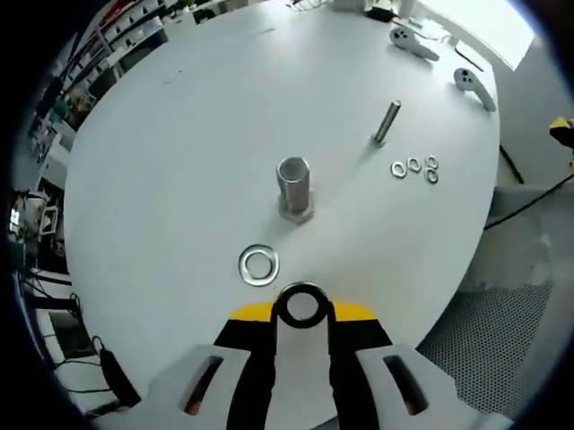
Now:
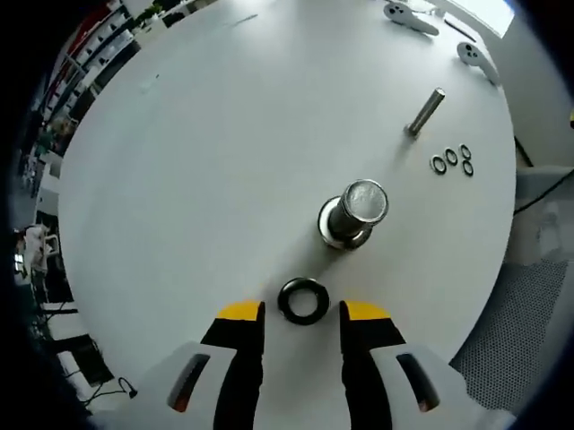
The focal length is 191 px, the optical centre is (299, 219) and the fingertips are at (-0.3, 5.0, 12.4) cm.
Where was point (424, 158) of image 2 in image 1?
[385, 163]
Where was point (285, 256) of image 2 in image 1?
[248, 225]
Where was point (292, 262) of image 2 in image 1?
[253, 231]
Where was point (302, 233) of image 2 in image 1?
[265, 208]
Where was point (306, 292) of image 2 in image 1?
[261, 256]
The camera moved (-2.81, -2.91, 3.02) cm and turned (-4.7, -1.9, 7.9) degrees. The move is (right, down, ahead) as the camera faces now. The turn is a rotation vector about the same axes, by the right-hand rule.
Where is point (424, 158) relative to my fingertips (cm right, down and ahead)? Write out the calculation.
Same point in image 1: (385, 163)
Lens distortion: too large to triangulate
Depth: about 14.1 cm
Right of the camera: about 11.5 cm
Down from the camera: about -5.6 cm
Offset = (right, down, depth) - fingertips = (11.5, -5.6, 14.1) - (-0.3, 5.0, 12.4) = (11.8, -10.6, 1.7) cm
If I closed now, would that point be between the fingertips? no
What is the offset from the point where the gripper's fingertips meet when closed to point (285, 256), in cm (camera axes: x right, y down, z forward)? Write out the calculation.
Same point in image 1: (248, 225)
Lens distortion: small
Without the rotation = (248, 225) rotated by (4.7, 1.9, -7.9) degrees = (255, 216)
Disparity in y = 216 - 256 = -40 px
Pixels from centre = 216 - 219 = -3 px
Depth = (focal length * move down - pixels from centre * move ahead) / disparity = (191 * (-2.91) - (-3) * 3.02) / (-40) = (-555.81 - (-9.06)) / (-40) = -546.75 / (-40) = 13.7 cm
Right of the camera = (x - centre x) * depth / focal length = (285 - 299) * 13.7 / 191 = -1.0 cm
Down from the camera = (y - centre y) * depth / focal length = (256 - 219) * 13.7 / 191 = 2.7 cm
Offset = (right, down, depth) - fingertips = (-1.0, 2.7, 13.7) - (-0.3, 5.0, 12.4) = (-0.7, -2.3, 1.3) cm
If I closed now, would that point be between the fingertips? no
